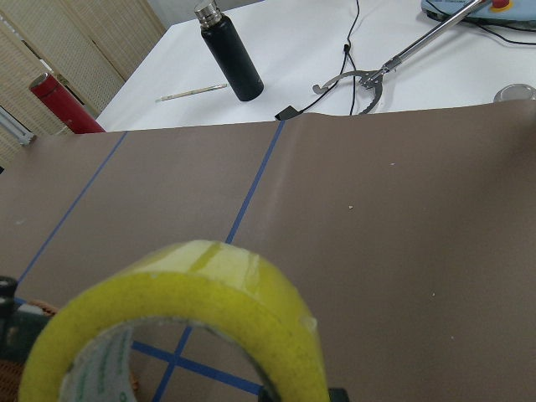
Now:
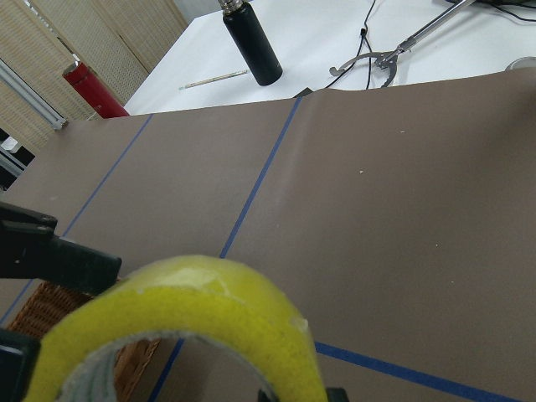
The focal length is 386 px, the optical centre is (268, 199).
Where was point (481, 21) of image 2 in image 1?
[466, 41]
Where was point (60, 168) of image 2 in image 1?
[27, 188]
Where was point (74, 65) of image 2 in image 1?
[42, 77]
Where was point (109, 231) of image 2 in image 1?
[79, 263]
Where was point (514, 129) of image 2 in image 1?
[509, 167]
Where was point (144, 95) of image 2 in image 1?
[119, 106]
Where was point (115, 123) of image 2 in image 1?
[87, 140]
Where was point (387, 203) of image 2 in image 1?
[378, 245]
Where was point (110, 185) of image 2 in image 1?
[81, 210]
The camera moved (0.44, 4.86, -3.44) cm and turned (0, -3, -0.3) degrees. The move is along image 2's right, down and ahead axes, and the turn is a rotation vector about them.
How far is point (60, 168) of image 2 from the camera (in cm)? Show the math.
Match in image 1: (27, 188)
Lens distortion: small
Without the rotation = (27, 188) rotated by (0, 3, 0.3) degrees = (54, 187)
Disparity in y = 187 - 168 = 19 px
Pixels from centre = 187 - 199 = -12 px
Depth = (focal length × move down - pixels from centre × move ahead) / disparity = (386 × 4.86 - (-12) × (-3.44)) / 19 = (1875.96 - 41.28) / 19 = 1834.68 / 19 = 96.6 cm
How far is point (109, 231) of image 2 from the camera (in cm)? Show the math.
Match in image 1: (79, 263)
Lens distortion: small
Without the rotation = (79, 263) rotated by (0, 3, 0.3) degrees = (103, 261)
Disparity in y = 261 - 231 = 30 px
Pixels from centre = 261 - 199 = 62 px
Depth = (focal length × move down - pixels from centre × move ahead) / disparity = (386 × 4.86 - 62 × (-3.44)) / 30 = (1875.96 - (-213.28)) / 30 = 2089.24 / 30 = 69.6 cm
